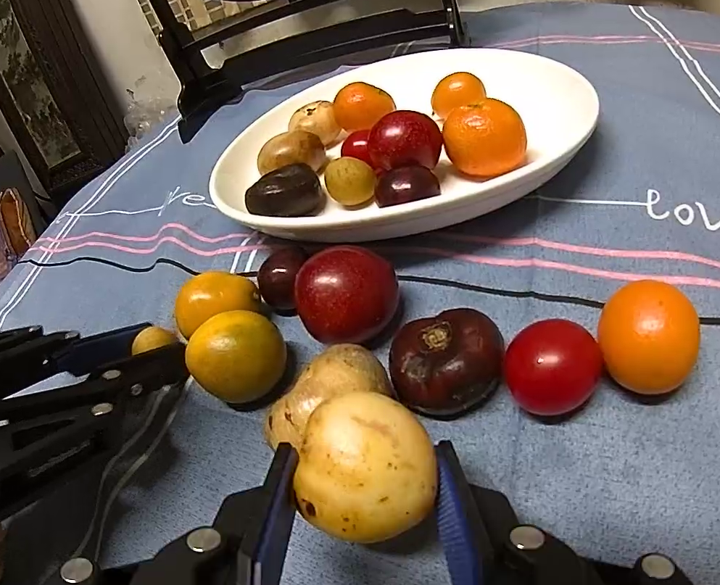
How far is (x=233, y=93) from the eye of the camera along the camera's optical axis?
0.584 m

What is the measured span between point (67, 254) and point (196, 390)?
11.39 inches

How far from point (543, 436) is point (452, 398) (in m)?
0.034

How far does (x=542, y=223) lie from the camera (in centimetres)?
20.1

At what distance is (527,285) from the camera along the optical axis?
0.179m

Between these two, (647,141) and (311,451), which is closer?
(311,451)

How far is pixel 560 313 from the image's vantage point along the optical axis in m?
0.162

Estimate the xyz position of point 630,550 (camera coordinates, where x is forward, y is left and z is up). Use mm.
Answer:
(95, -78, -72)

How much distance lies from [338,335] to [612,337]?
0.099m

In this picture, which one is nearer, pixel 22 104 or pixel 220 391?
pixel 220 391

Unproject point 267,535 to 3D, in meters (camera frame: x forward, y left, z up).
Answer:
(0.076, 0.018, -0.046)

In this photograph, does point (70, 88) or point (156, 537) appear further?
point (70, 88)

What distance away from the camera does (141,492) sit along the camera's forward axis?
0.161 meters

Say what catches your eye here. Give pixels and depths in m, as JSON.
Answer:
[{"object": "large pale yellow fruit", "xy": [365, 467], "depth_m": 0.095}]

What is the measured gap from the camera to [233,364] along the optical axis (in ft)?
0.537

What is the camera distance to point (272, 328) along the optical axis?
17.6cm

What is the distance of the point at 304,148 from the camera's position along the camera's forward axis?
0.274 meters

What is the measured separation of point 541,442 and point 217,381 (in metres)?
0.121
